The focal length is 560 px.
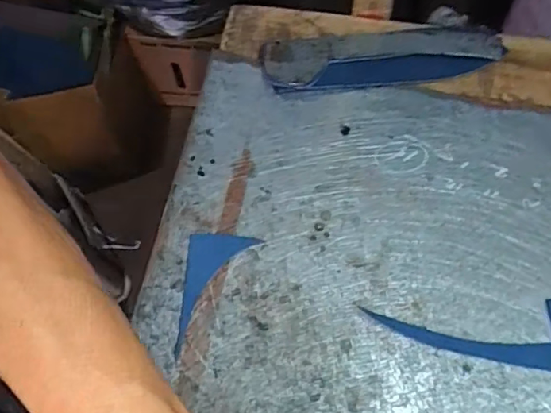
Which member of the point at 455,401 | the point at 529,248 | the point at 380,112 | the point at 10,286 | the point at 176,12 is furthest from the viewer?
the point at 176,12

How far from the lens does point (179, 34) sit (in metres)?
1.38

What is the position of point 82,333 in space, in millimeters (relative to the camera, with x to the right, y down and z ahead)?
(-80, 53, 232)

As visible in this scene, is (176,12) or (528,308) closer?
(528,308)

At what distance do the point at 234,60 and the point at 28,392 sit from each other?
36.9 cm

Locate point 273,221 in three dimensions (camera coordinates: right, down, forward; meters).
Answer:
(-0.002, 0.012, 0.454)

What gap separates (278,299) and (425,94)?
234mm

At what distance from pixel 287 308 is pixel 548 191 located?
240 millimetres

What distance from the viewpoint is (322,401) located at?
1.284 ft

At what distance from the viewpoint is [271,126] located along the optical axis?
49.3 cm

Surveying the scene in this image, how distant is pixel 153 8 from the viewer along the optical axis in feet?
4.28

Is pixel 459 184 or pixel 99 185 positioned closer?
pixel 459 184

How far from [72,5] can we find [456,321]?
4.558 feet

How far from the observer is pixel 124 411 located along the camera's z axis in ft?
0.78

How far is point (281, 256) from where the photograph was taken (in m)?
0.44

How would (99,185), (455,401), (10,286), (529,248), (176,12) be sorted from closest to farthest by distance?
(10,286) < (455,401) < (529,248) < (176,12) < (99,185)

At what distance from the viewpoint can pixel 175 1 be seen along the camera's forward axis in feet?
4.24

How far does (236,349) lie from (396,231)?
158 mm

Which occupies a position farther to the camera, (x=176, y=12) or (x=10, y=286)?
(x=176, y=12)

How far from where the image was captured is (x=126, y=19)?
1342mm

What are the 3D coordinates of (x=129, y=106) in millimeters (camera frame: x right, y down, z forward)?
(-380, -260, 1442)

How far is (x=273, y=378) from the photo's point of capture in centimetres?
39.9

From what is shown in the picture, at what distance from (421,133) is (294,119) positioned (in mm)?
113
